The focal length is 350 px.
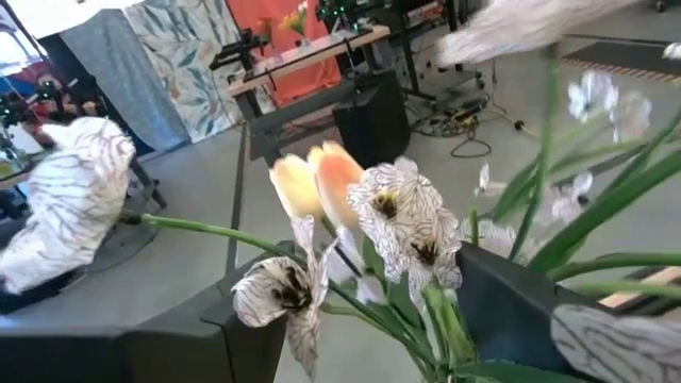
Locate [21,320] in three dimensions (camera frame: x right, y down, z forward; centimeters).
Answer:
(-221.7, 87.0, 235.2)

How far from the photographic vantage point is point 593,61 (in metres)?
2.890

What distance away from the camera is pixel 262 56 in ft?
9.070

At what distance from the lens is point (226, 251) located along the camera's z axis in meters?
2.276

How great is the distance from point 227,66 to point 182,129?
2285 mm

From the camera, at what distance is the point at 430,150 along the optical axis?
2.547 metres

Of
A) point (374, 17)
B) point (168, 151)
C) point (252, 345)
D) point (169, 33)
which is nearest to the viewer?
point (252, 345)

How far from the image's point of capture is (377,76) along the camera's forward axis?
240.2cm

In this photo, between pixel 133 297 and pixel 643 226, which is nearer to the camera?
pixel 643 226

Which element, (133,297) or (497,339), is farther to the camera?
(133,297)

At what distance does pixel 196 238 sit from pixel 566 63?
345.3cm

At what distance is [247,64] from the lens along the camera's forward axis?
2.693 metres

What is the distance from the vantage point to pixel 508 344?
2.94 inches

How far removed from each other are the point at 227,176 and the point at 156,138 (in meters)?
2.073

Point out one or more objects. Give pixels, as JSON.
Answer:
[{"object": "peach buds", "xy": [320, 181]}]

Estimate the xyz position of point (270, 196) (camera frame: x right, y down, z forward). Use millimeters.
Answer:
(-574, 14, 2723)

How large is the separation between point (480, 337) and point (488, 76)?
3.665m

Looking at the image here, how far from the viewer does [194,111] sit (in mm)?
4621
